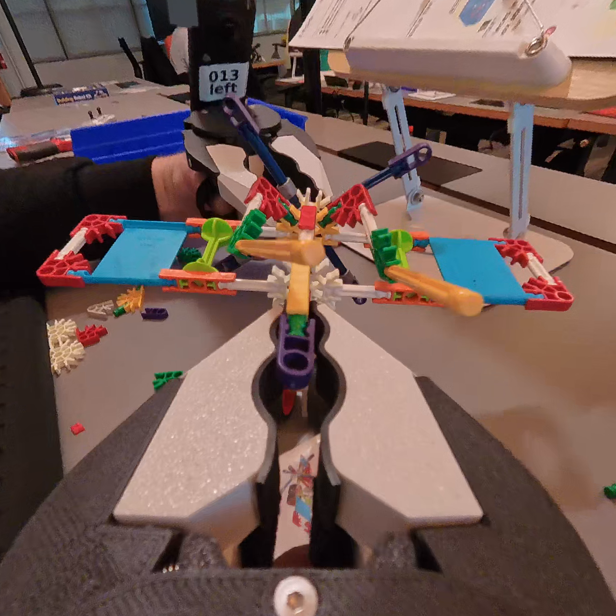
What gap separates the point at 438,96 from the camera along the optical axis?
2079 millimetres

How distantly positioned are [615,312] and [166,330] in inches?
14.78

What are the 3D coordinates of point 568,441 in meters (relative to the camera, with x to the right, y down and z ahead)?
(0.153, 0.080, 0.219)

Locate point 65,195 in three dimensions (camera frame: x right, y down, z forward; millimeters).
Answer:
(-228, -103, 359)

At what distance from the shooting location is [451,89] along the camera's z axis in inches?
12.21

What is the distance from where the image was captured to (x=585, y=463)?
0.678ft

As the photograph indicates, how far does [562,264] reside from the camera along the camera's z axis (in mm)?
371

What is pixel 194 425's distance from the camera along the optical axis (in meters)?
0.078

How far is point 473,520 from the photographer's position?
0.061 meters

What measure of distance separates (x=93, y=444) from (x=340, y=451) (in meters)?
0.230

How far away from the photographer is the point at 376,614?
4.5 cm

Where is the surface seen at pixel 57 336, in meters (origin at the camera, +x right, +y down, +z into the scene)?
(-0.221, 0.027, 0.326)

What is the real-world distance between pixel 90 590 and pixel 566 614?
0.067 m

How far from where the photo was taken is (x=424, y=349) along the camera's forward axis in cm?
29.0

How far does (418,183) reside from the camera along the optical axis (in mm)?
471

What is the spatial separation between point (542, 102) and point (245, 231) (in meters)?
0.219
